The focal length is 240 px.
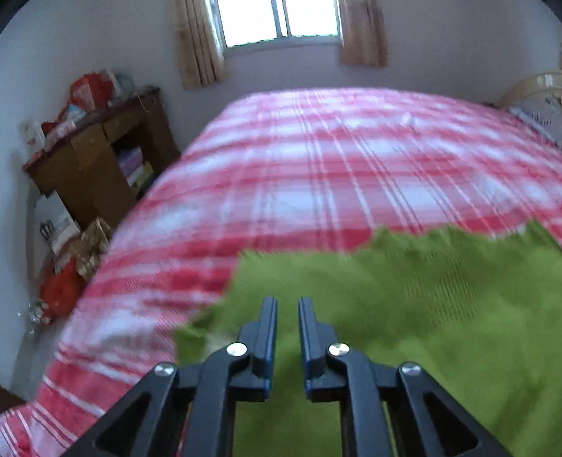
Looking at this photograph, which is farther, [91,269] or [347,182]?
[91,269]

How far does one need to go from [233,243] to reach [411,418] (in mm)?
218

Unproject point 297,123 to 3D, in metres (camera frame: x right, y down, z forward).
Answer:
(0.040, -0.267, 0.558)

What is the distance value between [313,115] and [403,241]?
51.8 cm

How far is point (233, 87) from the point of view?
164.9 centimetres

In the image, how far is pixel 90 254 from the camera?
3.221 ft

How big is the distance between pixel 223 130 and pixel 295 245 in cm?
50.4

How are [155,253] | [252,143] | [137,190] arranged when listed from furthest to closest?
[137,190] > [252,143] > [155,253]

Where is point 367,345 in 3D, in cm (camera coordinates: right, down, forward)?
(5.9, 7.9, 13.9)

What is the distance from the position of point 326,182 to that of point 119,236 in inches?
12.74

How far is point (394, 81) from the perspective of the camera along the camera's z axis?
4.931 feet

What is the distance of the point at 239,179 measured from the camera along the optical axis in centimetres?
34.5

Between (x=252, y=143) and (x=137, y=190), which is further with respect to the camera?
(x=137, y=190)

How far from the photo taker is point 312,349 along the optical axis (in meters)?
0.073

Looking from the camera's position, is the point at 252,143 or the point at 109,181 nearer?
the point at 252,143

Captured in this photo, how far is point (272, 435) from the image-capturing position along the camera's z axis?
9.2 centimetres

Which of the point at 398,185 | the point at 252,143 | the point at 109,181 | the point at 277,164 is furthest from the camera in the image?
the point at 109,181

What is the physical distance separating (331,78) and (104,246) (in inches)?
76.75

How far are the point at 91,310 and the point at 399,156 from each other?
51.3 centimetres

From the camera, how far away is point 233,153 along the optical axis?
436 mm

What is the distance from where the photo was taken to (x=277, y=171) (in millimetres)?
350

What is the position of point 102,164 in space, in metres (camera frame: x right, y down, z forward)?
(-1.040, -0.394, 1.062)

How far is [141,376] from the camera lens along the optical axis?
5.28 inches
